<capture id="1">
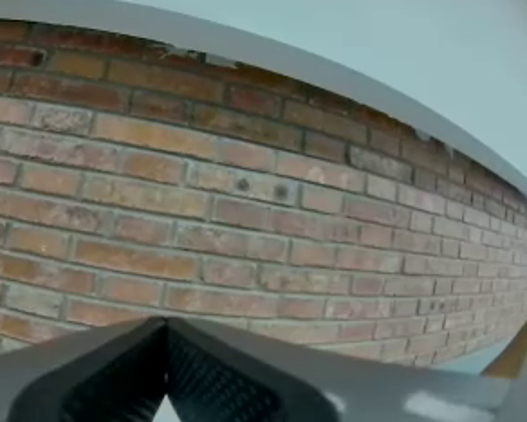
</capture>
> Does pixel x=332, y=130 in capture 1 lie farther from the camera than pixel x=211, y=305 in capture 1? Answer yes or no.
Yes
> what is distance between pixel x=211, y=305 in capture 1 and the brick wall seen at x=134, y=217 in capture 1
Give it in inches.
8.7 inches
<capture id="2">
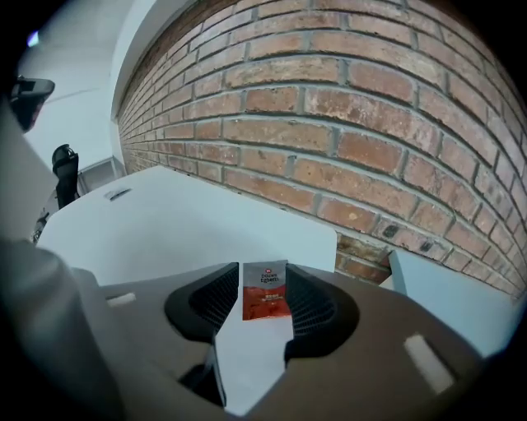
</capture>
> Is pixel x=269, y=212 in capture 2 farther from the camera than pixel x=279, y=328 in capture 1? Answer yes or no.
No
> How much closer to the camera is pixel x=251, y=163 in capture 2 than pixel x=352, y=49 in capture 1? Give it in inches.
7.6 inches
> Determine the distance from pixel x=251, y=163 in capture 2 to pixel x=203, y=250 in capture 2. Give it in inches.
7.6 inches
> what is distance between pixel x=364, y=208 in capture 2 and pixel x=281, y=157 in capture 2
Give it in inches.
6.8 inches
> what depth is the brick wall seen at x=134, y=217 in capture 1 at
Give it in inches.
16.8 inches
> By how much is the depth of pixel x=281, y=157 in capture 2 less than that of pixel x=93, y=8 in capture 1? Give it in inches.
2.6 inches
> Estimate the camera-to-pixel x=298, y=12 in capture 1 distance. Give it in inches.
15.8 inches
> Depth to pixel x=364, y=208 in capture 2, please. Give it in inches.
6.9 inches
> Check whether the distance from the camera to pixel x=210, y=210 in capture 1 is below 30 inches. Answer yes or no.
Yes
